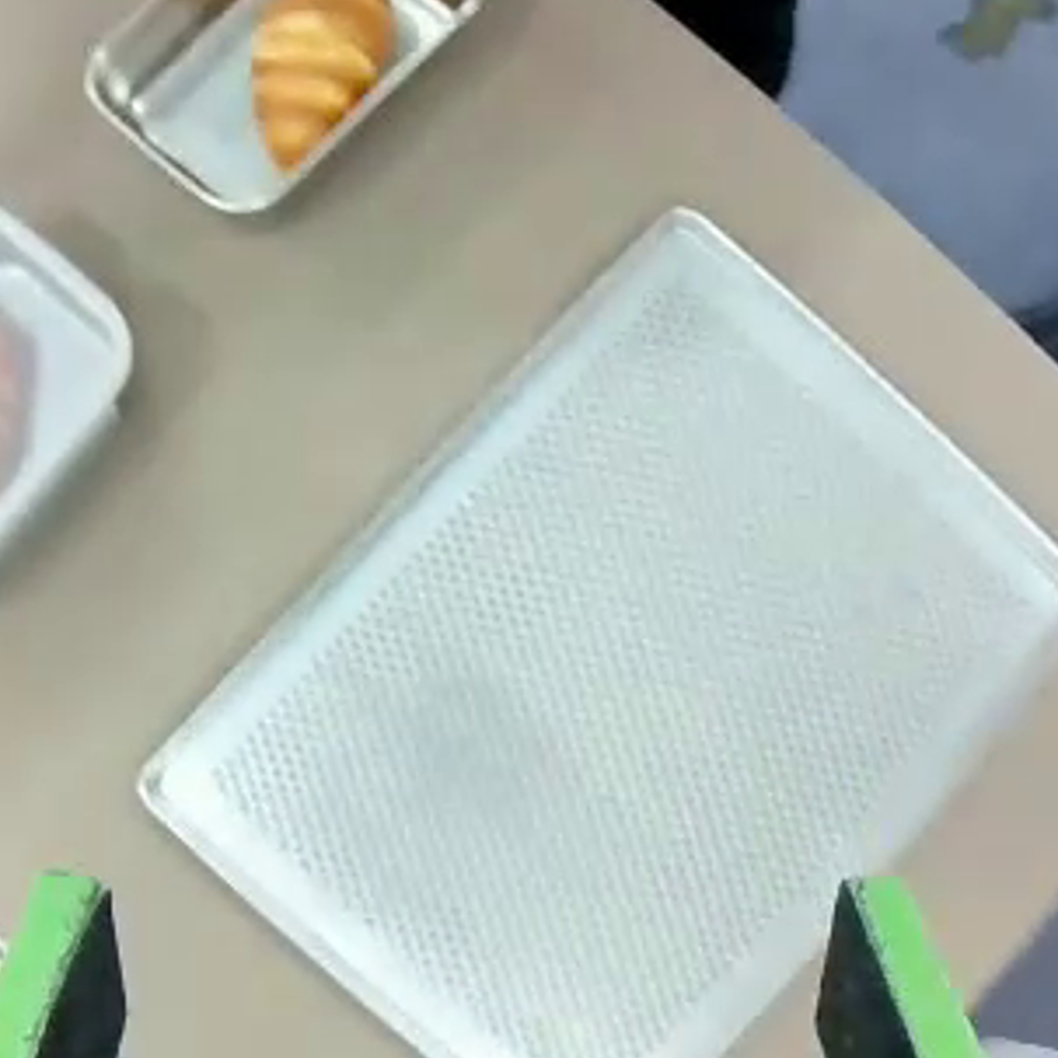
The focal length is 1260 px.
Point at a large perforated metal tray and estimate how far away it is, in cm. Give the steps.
Position in the image: (616, 672)
Opposite edges: (353, 997), (908, 402)
Span in pixels = sqrt((908 - 353)**2 + (997 - 402)**2) = 814 px
Real span ~ 41.2 cm
Depth = focal length * real span / span in pixels = 1260 * 41.2 / 814 = 63.8 cm
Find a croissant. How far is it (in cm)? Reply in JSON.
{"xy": [319, 26], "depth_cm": 59.3}
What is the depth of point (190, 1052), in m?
0.595
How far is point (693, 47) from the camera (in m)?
0.647
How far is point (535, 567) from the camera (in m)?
0.619
